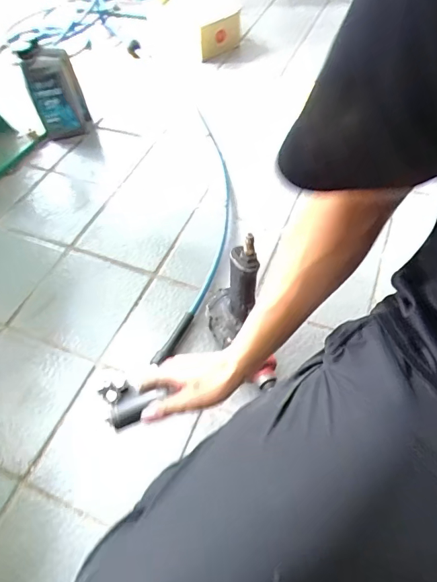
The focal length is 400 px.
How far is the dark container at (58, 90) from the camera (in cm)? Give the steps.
Edges: (35, 39), (72, 137)
Real size ~ 27.9 cm
Size in pixels = sqrt((72 - 35)**2 + (137 - 39)**2) = 105 px
Depth = focal length * real size / size in pixels = 400 * 27.9 / 105 = 106.3 cm
